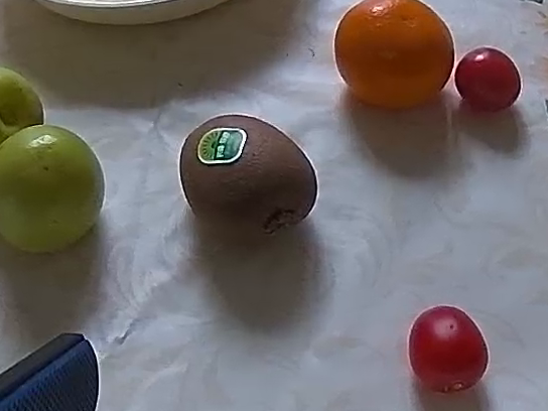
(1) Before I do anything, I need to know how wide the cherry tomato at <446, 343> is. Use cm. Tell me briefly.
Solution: I'd estimate 2.9 centimetres.
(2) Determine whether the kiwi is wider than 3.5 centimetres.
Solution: Yes.
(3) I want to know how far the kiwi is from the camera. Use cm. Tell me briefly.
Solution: About 29.2 centimetres.
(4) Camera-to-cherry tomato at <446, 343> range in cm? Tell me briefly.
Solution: 27.2 centimetres, roughly.
